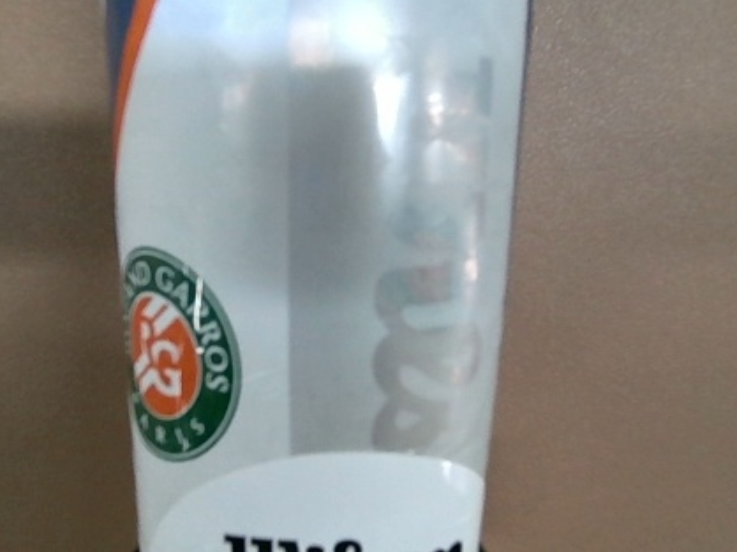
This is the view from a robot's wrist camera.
[request] Let me know the depth of pixel (240,508). Reply in plain English.
[reply] Its depth is about 9.5 centimeters.
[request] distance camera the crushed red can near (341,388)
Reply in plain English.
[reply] I don't see the crushed red can anywhere in the frame.
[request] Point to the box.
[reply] The camera can't see the box from here.
[request] Locate a can and estimate the distance from the camera (centimeters).
[reply] (323,256), 8.7 centimeters
